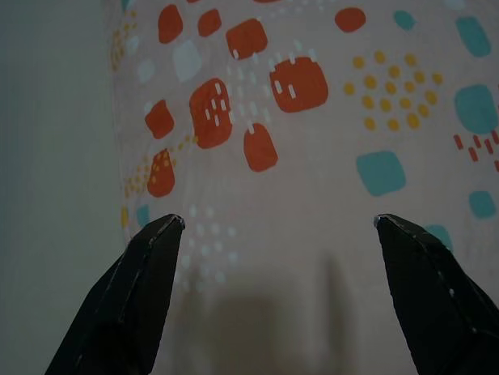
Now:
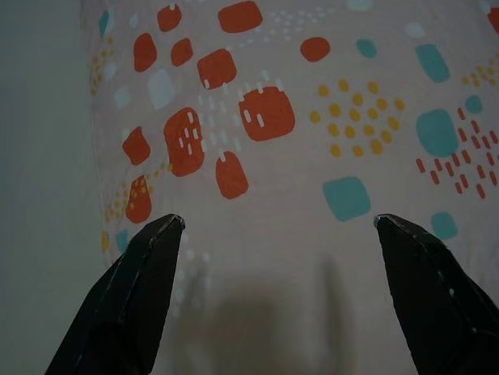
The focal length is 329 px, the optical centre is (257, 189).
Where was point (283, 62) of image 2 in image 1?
[316, 33]
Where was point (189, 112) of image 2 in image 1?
[217, 82]
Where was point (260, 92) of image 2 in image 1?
[292, 63]
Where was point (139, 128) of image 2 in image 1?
[163, 101]
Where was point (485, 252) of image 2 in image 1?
out of view
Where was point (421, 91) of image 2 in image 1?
[460, 65]
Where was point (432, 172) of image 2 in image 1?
[470, 148]
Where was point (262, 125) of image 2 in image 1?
[293, 97]
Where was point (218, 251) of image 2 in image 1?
[245, 225]
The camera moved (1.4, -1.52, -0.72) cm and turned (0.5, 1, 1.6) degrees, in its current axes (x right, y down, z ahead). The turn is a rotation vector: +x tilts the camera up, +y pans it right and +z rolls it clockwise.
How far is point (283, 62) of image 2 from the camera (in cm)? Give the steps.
Match in image 1: (316, 33)
Lens distortion: small
Corrected for the turn = (316, 33) rotated by (-0.5, -1, -1.6) degrees = (306, 35)
Disparity in y = 35 - 62 = -27 px
Pixels from centre = 35 - 189 = -154 px
Depth = (focal length × move down - pixels from centre × move ahead) / disparity = (329 × (-1.52) - (-154) × (-0.72)) / (-27) = (-500.08 - 110.88) / (-27) = -610.96 / (-27) = 22.6 cm
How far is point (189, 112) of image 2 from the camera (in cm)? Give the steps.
Match in image 1: (217, 82)
Lens distortion: small
Corrected for the turn = (217, 82) rotated by (-0.5, -1, -1.6) degrees = (208, 86)
Disparity in y = 86 - 112 = -26 px
Pixels from centre = 86 - 189 = -103 px
Depth = (focal length × move down - pixels from centre × move ahead) / disparity = (329 × (-1.52) - (-103) × (-0.72)) / (-26) = (-500.08 - 74.16) / (-26) = -574.24 / (-26) = 22.1 cm
